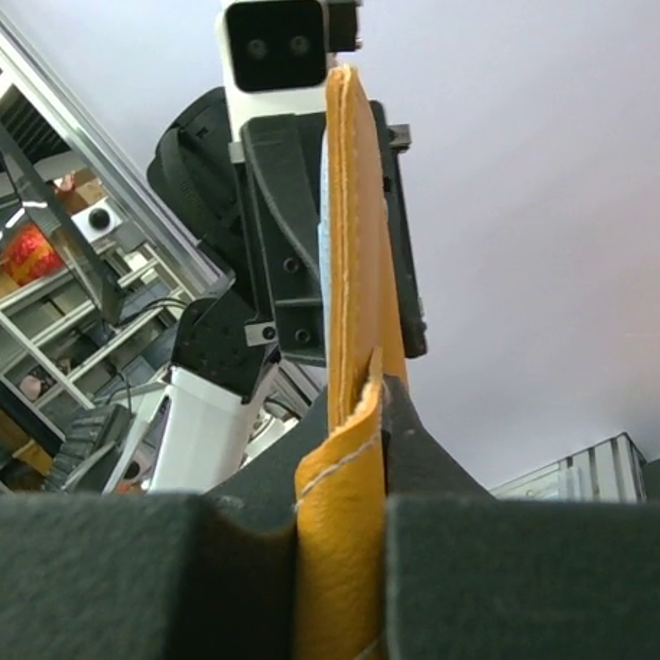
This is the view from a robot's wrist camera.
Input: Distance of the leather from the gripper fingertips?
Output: I estimate 7.1cm.
